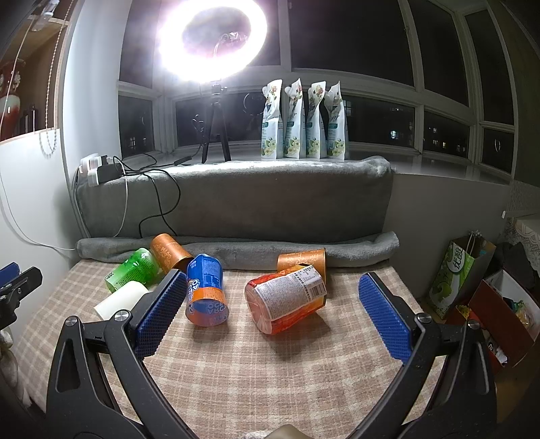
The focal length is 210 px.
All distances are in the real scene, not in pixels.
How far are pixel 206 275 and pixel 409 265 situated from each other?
1.779 feet

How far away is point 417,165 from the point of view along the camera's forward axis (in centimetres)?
54.9

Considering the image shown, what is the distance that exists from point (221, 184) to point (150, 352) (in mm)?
369

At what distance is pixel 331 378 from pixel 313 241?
30.3 centimetres

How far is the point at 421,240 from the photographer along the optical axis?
0.463 m

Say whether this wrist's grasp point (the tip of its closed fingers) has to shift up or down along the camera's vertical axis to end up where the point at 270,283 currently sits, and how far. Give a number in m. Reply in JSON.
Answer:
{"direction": "down", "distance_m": 0.055}

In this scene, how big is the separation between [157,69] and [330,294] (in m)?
1.353

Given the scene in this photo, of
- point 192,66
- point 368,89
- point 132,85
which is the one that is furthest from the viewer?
point 368,89

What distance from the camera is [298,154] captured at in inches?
21.80

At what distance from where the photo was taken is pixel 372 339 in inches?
9.41

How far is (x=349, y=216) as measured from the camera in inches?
17.13

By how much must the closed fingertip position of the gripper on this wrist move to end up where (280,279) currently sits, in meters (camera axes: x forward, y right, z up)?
(0.140, 0.012, -0.052)

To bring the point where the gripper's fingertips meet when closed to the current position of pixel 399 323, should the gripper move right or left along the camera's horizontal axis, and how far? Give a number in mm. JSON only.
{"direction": "right", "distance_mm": 52}

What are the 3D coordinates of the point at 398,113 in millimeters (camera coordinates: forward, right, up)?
(1030, 809, 634)

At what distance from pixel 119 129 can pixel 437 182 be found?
3.915 ft

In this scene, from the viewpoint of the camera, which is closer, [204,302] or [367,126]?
[204,302]

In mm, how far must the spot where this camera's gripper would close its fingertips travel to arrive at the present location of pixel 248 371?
190

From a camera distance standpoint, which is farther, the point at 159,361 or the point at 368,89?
the point at 368,89

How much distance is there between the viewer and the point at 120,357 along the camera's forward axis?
0.138 ft

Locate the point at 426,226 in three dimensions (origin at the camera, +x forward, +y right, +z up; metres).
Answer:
(0.446, 0.417, -0.034)

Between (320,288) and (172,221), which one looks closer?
(320,288)

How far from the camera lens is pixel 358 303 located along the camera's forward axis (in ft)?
1.032

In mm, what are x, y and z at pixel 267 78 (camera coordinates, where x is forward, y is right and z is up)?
(953, -22, 729)

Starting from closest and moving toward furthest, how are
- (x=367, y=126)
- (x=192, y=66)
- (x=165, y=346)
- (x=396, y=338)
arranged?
(x=396, y=338)
(x=165, y=346)
(x=192, y=66)
(x=367, y=126)

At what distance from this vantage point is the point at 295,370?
0.693 ft

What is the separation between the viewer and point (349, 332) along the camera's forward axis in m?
0.260

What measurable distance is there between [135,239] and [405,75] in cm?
161.4
